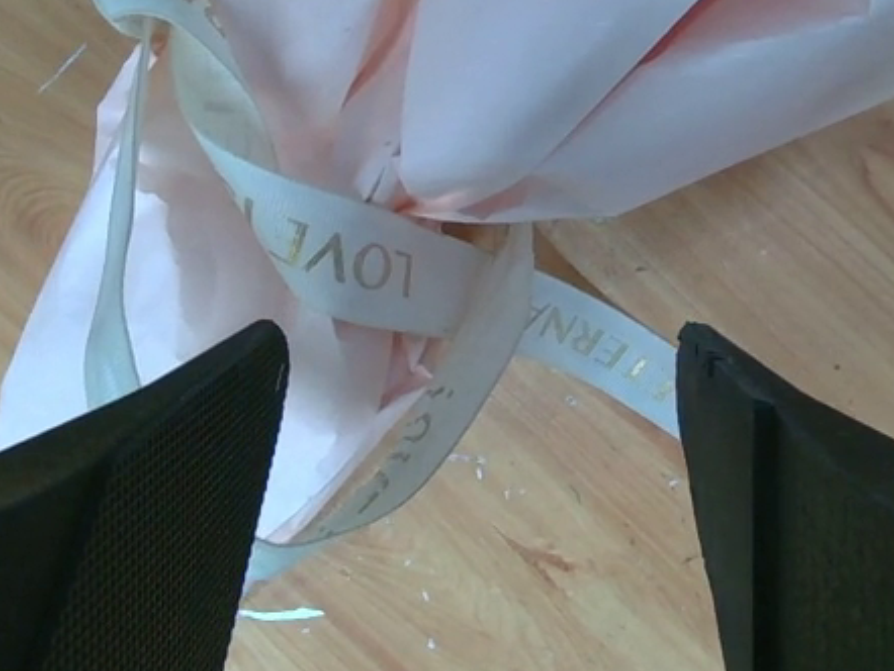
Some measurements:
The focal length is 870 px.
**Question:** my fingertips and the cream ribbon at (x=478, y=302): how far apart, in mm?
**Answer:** ~51 mm

